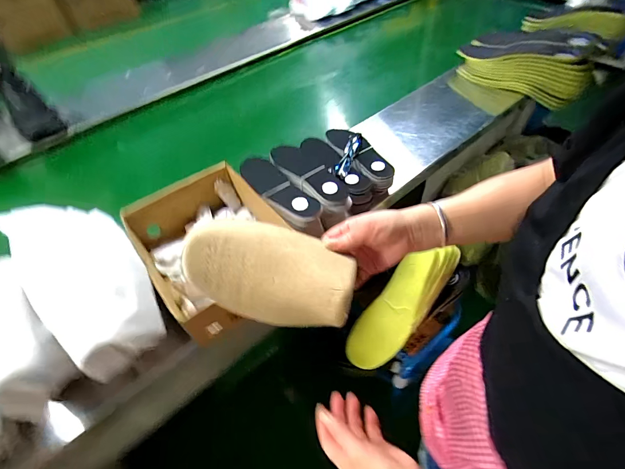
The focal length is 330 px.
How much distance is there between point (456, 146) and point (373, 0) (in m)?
0.989

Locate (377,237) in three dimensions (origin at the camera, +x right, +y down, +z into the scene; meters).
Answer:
(0.073, 0.003, 0.366)

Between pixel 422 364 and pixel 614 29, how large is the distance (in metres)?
1.194

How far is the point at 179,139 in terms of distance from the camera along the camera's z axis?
109.1 cm

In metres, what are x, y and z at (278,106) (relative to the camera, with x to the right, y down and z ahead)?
(-0.115, -0.434, 1.113)

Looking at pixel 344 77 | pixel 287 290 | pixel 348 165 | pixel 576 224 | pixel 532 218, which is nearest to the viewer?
pixel 576 224

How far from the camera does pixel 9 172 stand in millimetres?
934

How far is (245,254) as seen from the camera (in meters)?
0.342

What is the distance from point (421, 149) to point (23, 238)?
0.760 meters

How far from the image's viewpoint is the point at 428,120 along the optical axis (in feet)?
2.831

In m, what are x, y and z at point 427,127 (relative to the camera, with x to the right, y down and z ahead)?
(0.295, -0.274, 0.840)

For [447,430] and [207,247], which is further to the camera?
[447,430]

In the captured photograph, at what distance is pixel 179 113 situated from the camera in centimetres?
105.2

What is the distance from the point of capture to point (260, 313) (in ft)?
1.189

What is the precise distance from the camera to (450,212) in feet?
1.260

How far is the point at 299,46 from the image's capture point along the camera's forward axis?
124.0 cm

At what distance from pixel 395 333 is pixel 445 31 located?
1.473 m

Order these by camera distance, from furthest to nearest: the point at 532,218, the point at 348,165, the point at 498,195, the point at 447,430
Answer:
the point at 348,165
the point at 447,430
the point at 498,195
the point at 532,218

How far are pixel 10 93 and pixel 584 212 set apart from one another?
4.309ft

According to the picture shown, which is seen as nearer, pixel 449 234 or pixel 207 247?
pixel 207 247

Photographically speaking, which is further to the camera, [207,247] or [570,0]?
[570,0]

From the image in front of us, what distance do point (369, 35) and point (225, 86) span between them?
66.3cm

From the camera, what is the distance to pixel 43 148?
3.266 ft
